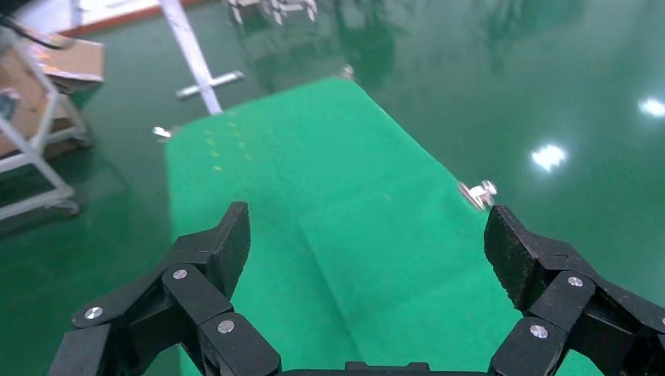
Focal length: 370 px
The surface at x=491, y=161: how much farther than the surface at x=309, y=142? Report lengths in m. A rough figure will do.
0.6 m.
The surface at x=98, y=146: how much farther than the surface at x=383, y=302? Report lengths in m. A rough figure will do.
1.7 m.
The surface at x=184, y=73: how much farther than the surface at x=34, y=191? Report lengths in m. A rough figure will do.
1.0 m.
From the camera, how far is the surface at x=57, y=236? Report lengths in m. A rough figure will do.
1.7 m.
